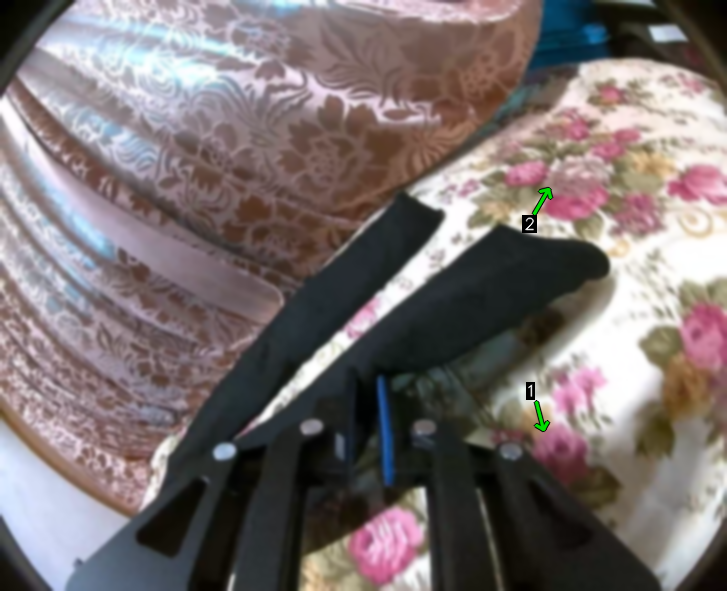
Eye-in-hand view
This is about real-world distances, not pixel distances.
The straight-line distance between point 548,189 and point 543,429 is 0.213 m.
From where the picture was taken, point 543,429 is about 0.113 m away.
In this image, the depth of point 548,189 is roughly 0.206 m.
